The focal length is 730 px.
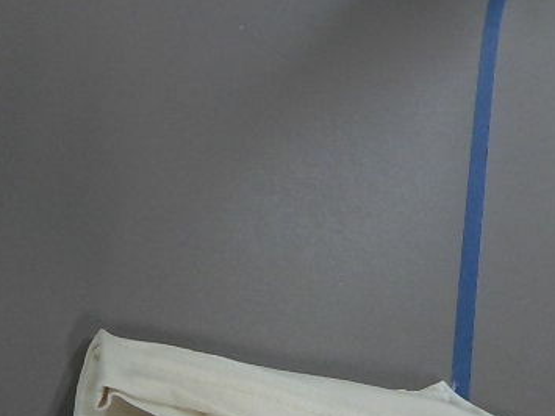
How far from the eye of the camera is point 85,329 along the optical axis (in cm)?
28.0

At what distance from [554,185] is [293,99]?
15.2 cm

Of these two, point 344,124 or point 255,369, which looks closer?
point 255,369

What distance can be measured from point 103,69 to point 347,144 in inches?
4.73

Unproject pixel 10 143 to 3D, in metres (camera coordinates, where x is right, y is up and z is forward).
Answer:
(-0.108, 0.026, 0.287)

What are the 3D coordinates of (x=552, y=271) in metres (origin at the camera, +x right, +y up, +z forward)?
(0.138, -0.032, 0.380)

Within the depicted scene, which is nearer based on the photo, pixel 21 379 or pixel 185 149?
pixel 21 379

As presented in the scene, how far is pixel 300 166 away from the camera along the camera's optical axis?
338 mm

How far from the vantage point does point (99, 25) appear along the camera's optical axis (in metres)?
0.318

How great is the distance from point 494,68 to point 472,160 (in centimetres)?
6.0

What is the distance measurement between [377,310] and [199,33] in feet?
0.497

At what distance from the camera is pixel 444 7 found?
40.3 cm

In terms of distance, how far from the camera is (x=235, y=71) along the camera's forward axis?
1.112ft

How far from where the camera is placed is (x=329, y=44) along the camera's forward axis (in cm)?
36.5

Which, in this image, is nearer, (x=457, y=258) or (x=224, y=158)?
(x=224, y=158)

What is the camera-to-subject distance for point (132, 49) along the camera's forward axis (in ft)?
1.053

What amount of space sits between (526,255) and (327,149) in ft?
0.381

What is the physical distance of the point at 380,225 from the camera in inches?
13.64

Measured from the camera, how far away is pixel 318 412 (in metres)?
0.303

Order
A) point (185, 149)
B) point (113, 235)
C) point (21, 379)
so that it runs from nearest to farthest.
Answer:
point (21, 379) < point (113, 235) < point (185, 149)

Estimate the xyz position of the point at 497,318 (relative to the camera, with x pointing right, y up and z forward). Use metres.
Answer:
(0.104, -0.052, 0.359)

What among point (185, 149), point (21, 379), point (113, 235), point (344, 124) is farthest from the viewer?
point (344, 124)

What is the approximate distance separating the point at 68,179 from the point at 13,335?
66 millimetres
